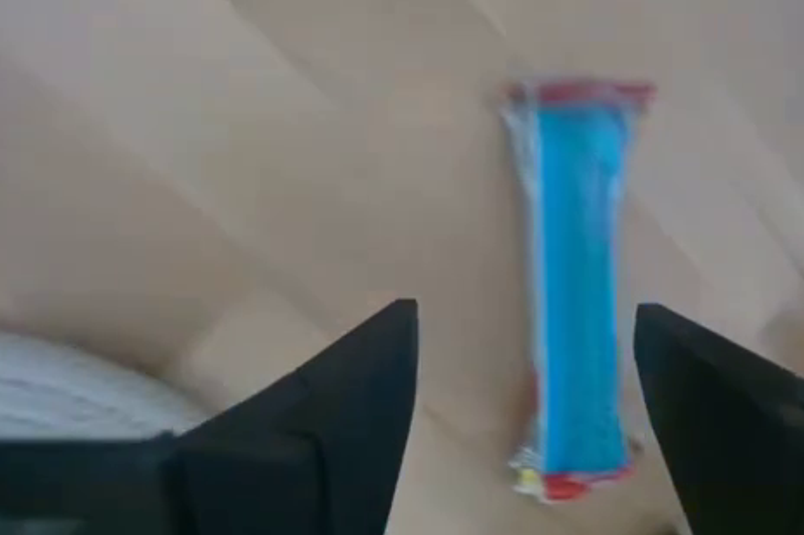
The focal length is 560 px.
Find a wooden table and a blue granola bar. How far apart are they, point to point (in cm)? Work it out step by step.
Wooden table: pixel (186, 139), depth ≈ 14.8 cm
Blue granola bar: pixel (581, 284), depth ≈ 16.7 cm
Offset in the image plane ≈ 11.5 cm
Depth offset = 16.7 − 14.8 = 1.9 cm
Total distance = √(offset in the image plane² + depth offset²) = √(11.5² + 1.9²) = 11.7 cm
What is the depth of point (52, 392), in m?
0.142
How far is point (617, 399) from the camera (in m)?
0.175
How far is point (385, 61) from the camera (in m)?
0.157
